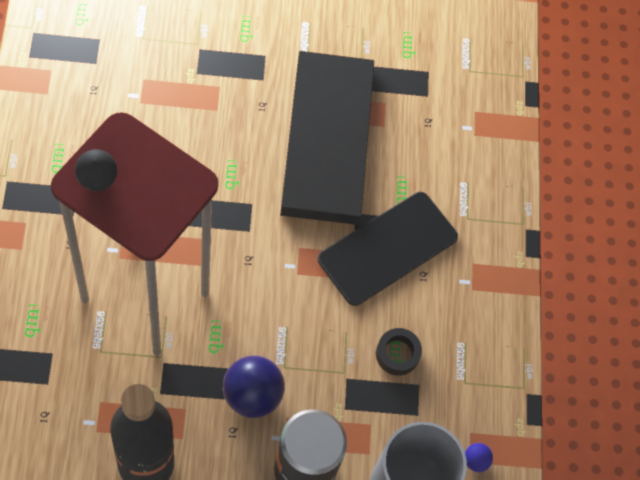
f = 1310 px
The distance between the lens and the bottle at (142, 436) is 1.23 m.
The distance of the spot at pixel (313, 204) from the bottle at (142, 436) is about 0.39 m.
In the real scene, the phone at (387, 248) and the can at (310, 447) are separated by 0.31 m, point to point.
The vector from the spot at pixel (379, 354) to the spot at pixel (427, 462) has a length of 0.13 m.
